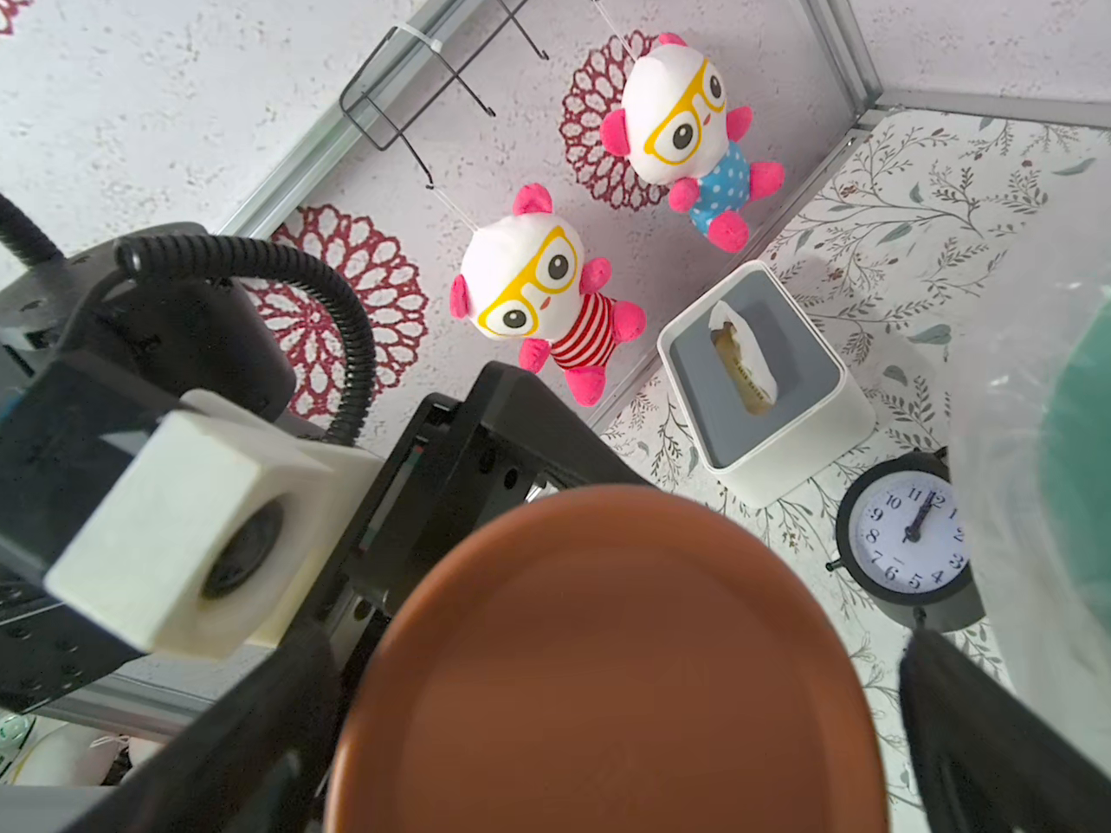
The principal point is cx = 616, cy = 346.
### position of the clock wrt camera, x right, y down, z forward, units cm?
(17.2, 11.5, 35.7)

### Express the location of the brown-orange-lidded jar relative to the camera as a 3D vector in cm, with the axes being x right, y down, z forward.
(-0.1, 5.0, 8.4)

